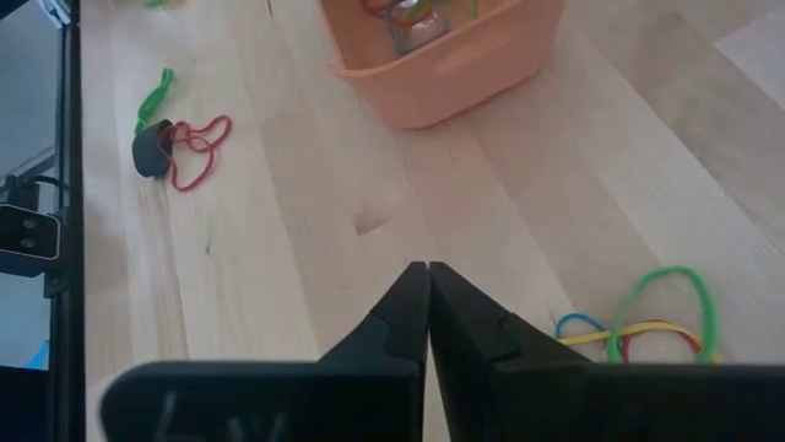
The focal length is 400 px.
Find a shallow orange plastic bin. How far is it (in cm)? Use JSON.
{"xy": [418, 86], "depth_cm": 21.3}
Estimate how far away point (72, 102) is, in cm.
41.5
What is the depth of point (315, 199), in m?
0.276
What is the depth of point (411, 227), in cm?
24.6
